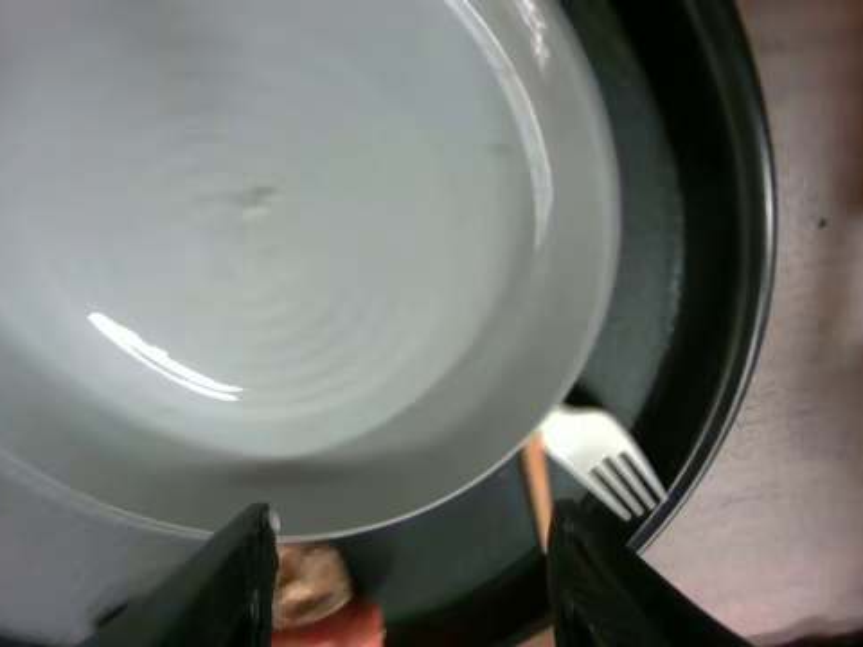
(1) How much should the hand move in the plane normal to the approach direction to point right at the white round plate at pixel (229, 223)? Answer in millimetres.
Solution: Aligning the claw with the white round plate at pixel (229, 223) in the tool frame takes 49 millimetres to the left and 28 millimetres up.
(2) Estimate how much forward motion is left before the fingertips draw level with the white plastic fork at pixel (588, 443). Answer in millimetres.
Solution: Around 96 millimetres to go.
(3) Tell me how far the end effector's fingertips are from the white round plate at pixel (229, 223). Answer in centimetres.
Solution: Something like 9.9 centimetres.
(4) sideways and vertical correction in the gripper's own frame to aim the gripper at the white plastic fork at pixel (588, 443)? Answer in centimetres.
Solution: The gripper should go 6.1 centimetres to the right and 5.6 centimetres down.
